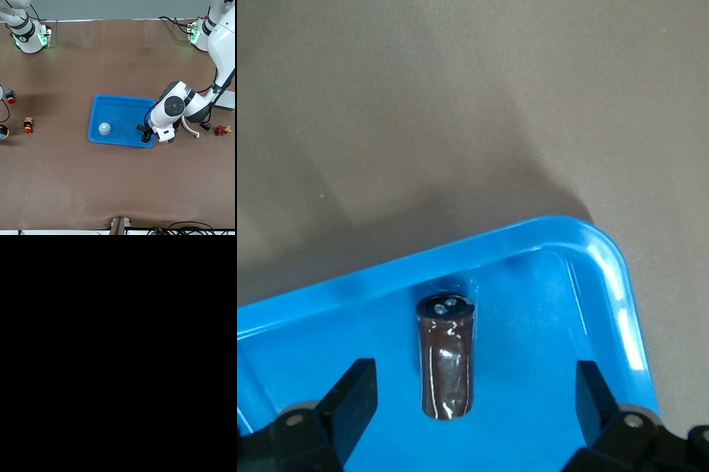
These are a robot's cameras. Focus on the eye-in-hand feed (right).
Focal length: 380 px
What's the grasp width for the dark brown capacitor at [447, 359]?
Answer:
0.026 m
